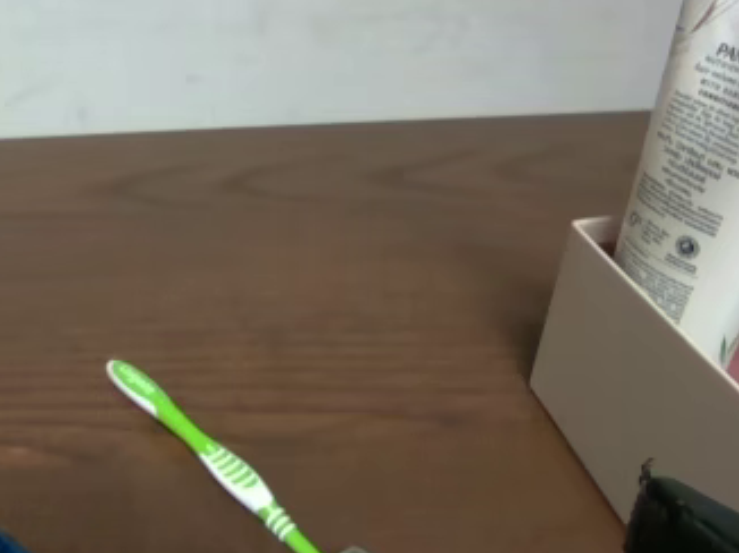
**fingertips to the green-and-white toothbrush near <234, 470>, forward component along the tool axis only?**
Around 15.7 cm

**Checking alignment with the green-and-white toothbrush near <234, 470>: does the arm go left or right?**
Left

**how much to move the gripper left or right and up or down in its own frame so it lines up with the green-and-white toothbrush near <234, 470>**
Left: 1.1 cm, then down: 13.2 cm

